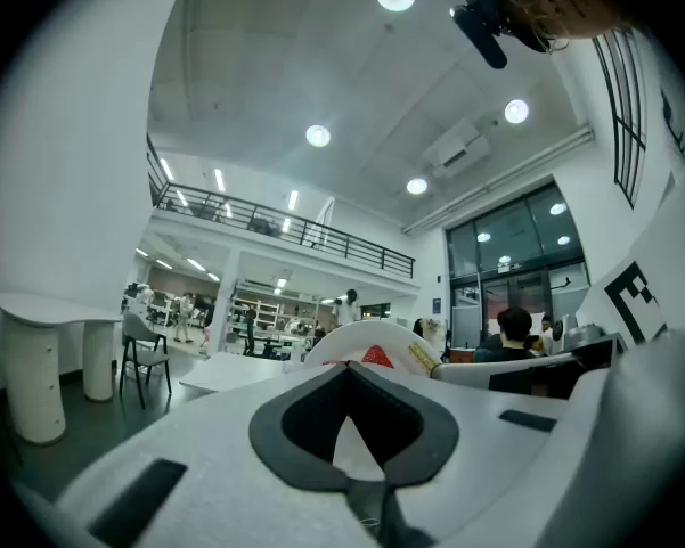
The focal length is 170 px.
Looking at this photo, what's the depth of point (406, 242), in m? 5.815 m
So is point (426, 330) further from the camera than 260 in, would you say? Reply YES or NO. NO
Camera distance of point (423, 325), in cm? 436.7 cm
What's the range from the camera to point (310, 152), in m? 4.236 m
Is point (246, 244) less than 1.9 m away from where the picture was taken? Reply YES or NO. NO
